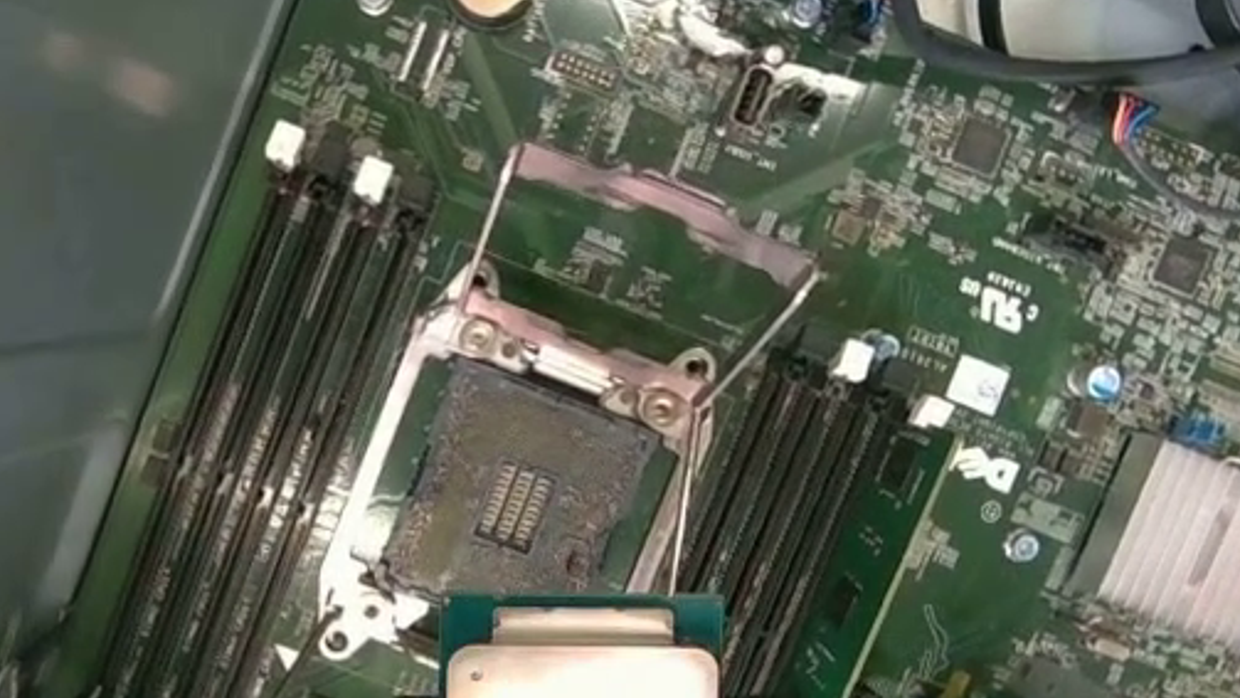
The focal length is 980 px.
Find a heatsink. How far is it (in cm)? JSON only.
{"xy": [1199, 538], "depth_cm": 23.0}
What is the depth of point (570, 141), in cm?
23.2
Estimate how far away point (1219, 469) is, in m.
0.230
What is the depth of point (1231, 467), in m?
0.231
